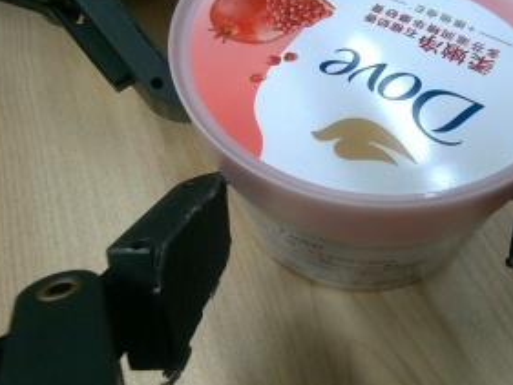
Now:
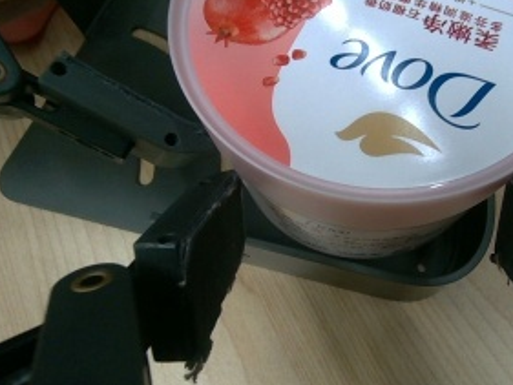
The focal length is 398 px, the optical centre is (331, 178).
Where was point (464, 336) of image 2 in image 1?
out of view
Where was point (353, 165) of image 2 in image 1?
moved
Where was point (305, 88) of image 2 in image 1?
moved
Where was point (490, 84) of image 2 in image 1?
moved
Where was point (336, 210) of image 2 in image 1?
moved
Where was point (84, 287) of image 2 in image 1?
on the gripper
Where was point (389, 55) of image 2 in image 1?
moved
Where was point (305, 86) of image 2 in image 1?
moved
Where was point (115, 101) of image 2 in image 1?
moved
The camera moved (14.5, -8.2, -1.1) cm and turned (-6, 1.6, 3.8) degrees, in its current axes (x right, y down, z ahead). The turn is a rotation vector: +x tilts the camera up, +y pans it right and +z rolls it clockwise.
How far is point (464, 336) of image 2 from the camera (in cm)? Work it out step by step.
Match in image 1: out of view, so can't triangulate
Depth by eye ≈ 16.4 cm
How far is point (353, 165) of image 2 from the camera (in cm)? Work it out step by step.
Match in image 1: it moved, so can't triangulate
Depth by eye ≈ 6.8 cm
